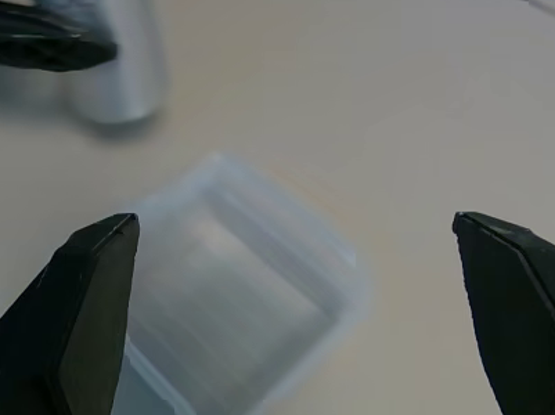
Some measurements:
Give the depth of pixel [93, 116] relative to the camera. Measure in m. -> The depth is 0.342 meters.
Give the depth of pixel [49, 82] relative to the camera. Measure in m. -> The depth is 0.392 meters.
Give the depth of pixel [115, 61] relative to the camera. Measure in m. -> The depth is 0.308 meters.
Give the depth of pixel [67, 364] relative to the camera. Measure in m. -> The depth is 0.077 meters.
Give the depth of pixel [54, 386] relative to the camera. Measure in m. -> The depth is 0.074 meters.
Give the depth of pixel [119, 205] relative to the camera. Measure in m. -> The depth is 0.318 meters.
